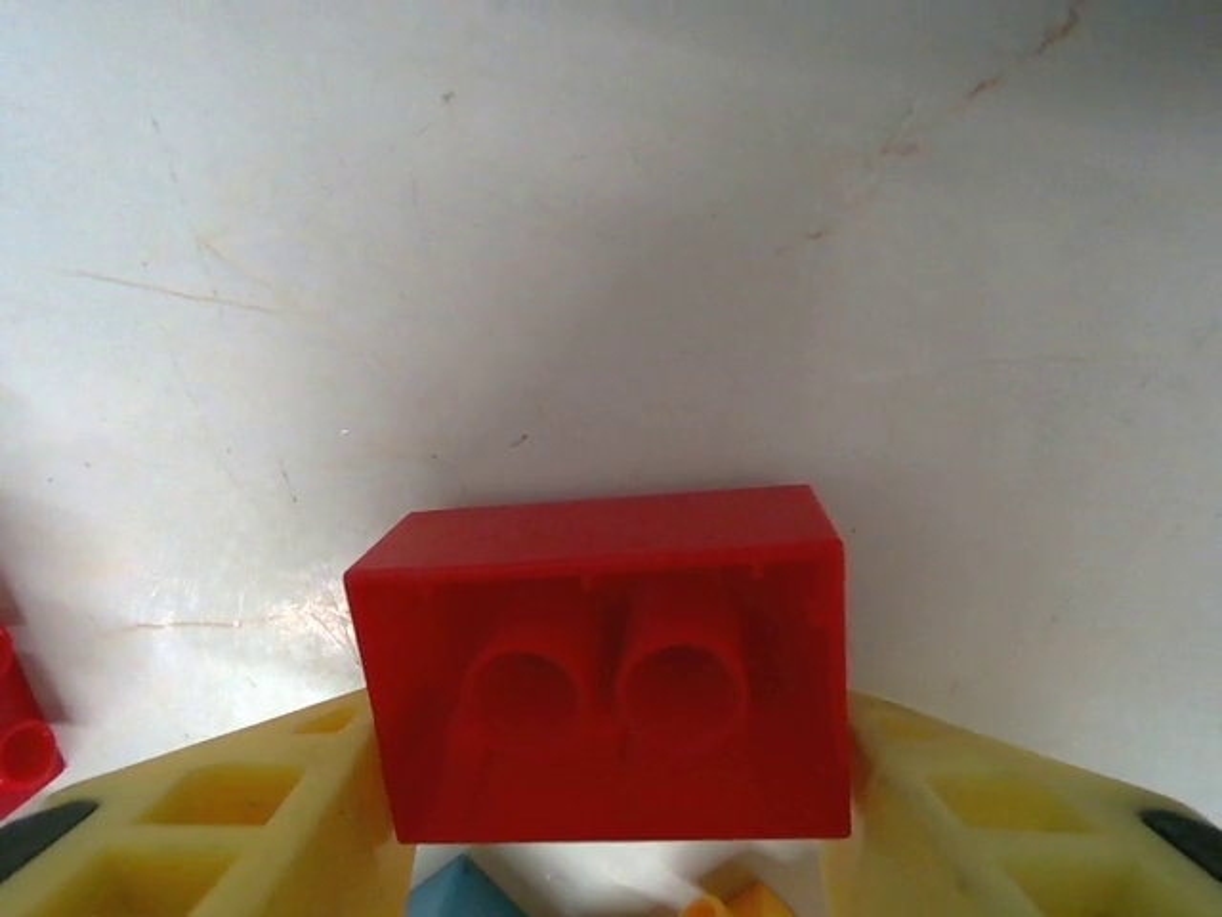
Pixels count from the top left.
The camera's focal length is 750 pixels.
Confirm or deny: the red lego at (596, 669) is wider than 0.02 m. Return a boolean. True
